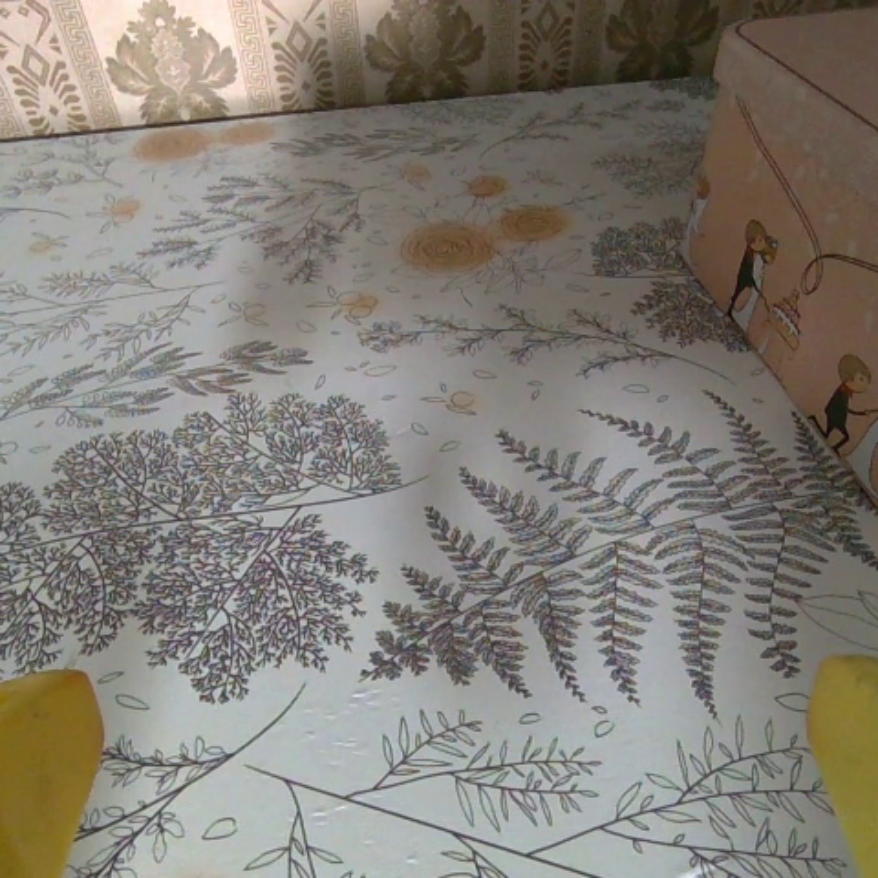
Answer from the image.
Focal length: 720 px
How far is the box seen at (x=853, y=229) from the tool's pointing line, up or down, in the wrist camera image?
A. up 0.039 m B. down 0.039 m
A

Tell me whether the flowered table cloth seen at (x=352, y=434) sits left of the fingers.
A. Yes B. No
A

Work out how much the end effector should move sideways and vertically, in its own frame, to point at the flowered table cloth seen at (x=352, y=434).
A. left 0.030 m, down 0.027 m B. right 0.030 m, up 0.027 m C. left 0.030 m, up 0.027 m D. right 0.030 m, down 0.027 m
A

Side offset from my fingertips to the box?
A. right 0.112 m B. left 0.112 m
A

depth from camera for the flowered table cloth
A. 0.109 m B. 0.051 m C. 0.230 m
C

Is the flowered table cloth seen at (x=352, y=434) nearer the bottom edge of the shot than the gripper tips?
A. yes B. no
B

